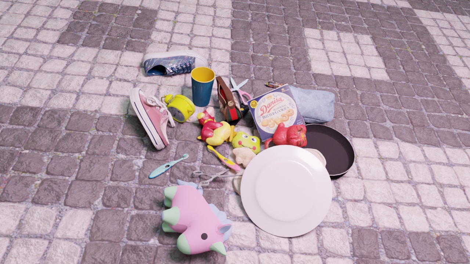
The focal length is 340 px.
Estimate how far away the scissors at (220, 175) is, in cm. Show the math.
Edges: (198, 183), (242, 174)
Real size parallel to the image plane ≈ 12.5 cm
Size in pixels = √((242 - 198)² + (183 - 174)²) = 45 px
Distance = focal length · real size / size in pixels = 340 · 12.5 / 45 = 94.4 cm
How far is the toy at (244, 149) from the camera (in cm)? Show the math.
Edges: (244, 132), (244, 167)
Real size parallel to the image plane ≈ 10.8 cm
Size in pixels = 167 - 132 = 35 px
Distance = focal length · real size / size in pixels = 340 · 10.8 / 35 = 104.9 cm
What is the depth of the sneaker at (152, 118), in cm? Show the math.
Edges: (135, 87), (168, 145)
Real size parallel to the image plane ≈ 20.3 cm
Size in pixels = √((168 - 135)² + (145 - 87)²) = 67 px
Distance = focal length · real size / size in pixels = 340 · 20.3 / 67 = 103.0 cm
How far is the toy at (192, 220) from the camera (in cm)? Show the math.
Edges: (187, 184), (188, 254)
Real size parallel to the image plane ≈ 17.4 cm
Size in pixels = √((188 - 187)² + (254 - 184)²) = 70 px
Distance = focal length · real size / size in pixels = 340 · 17.4 / 70 = 84.5 cm
